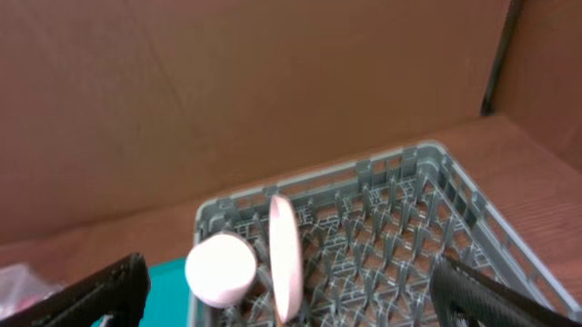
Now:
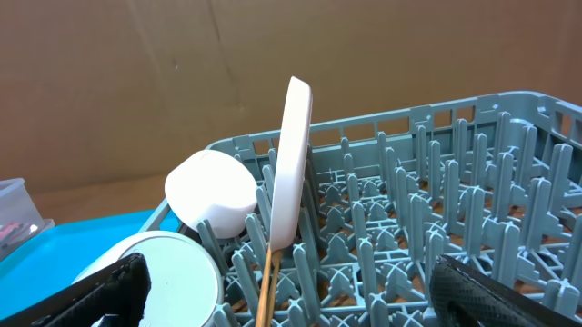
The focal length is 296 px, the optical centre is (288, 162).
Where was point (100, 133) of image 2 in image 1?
[71, 191]
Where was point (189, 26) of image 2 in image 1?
[147, 99]
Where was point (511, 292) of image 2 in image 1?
on the gripper
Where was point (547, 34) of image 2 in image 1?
[451, 76]
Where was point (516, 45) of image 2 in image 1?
[430, 85]
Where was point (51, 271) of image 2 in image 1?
out of view
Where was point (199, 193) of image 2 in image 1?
[217, 283]
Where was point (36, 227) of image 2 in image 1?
hidden
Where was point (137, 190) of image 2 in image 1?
[126, 234]
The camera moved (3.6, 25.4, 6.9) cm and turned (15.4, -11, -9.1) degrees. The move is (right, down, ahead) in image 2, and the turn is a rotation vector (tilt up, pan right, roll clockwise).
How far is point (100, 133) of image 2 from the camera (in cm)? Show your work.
Same point in image 1: (71, 191)
Lens distortion: small
With the camera's turn undone = (71, 191) rotated by (-15.4, 11, 9.1) degrees = (133, 238)
Shift in y = 238 − 133 = 105 px
Pixels from centre = 238 − 162 = 76 px
Depth = (focal length × move down − pixels from centre × move ahead) / shift = (296 × 25.4 − 76 × 6.9) / 105 = (7518.4 − 524.4) / 105 = 6994 / 105 = 66.6 cm
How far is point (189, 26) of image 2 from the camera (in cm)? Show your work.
Same point in image 1: (147, 99)
Lens distortion: small
With the camera's turn undone = (147, 99) rotated by (-15.4, 11, 9.1) degrees = (219, 166)
Shift in y = 166 − 26 = 140 px
Pixels from centre = 166 − 162 = 4 px
Depth = (focal length × move down − pixels from centre × move ahead) / shift = (296 × 25.4 − 4 × 6.9) / 140 = (7518.4 − 27.6) / 140 = 7490.8 / 140 = 53.5 cm
